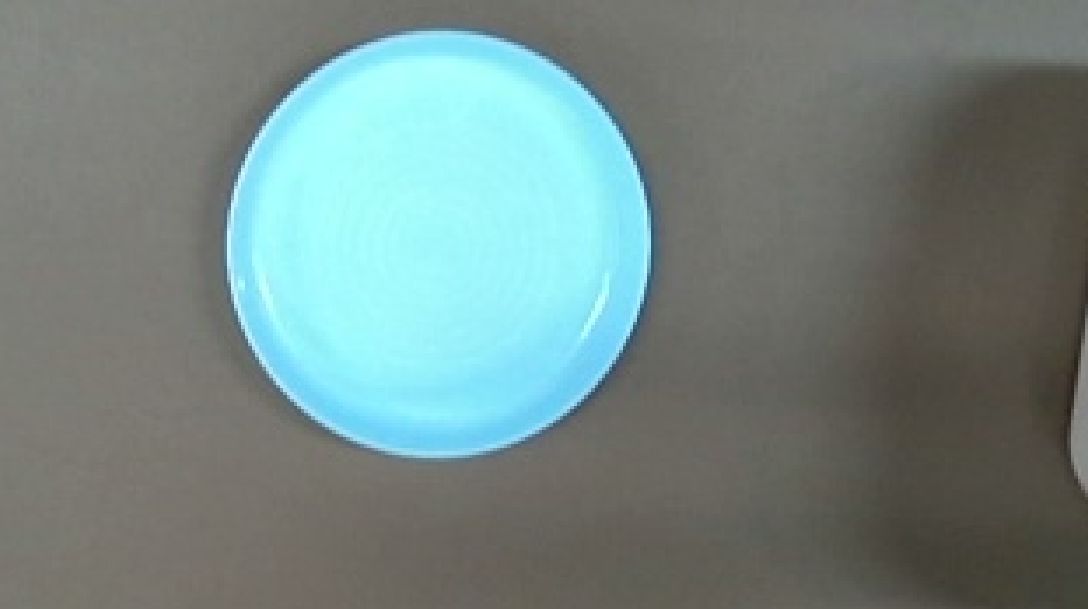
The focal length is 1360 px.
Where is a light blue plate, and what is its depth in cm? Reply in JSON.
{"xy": [439, 243], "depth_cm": 60.8}
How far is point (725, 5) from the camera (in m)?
0.604
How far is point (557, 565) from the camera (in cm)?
63.7
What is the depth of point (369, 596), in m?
0.635
